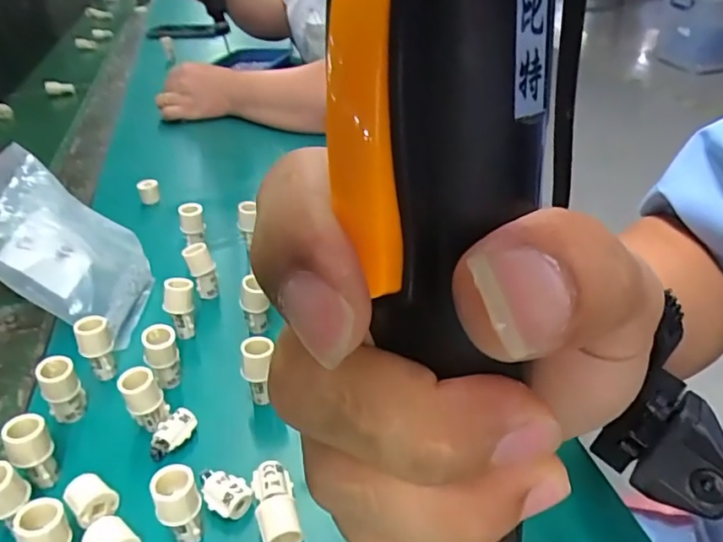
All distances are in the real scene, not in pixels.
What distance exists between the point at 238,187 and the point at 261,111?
0.201 metres

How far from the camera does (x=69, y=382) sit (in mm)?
321

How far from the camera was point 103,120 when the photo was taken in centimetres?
75.4

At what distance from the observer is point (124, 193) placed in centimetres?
59.1

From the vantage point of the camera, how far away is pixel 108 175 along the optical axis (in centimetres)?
61.5

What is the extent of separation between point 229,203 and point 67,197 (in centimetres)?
15.0

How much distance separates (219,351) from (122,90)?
629mm

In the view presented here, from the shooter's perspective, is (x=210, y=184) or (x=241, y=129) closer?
(x=210, y=184)

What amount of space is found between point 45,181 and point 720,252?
1.427 ft

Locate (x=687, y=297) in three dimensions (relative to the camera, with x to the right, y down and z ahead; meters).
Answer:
(0.170, 0.014, 0.292)

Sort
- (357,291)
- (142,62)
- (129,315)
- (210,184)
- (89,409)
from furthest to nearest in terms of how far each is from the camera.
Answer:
(142,62), (210,184), (129,315), (89,409), (357,291)

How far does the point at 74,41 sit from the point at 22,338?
998mm

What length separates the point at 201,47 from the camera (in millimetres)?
1096

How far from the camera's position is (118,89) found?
0.899 m

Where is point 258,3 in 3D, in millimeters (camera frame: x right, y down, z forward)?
(-164, -427, 892)

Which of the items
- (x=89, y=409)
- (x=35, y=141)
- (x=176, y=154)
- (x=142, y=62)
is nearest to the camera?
(x=89, y=409)

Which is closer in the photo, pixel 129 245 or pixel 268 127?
pixel 129 245

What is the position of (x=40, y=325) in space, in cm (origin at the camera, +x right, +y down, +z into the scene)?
(-23.2, 3.9, 40.3)

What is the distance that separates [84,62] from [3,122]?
17.03 inches

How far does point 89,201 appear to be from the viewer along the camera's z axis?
587 mm

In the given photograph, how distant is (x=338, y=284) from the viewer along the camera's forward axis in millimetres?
78

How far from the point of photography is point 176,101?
741 mm
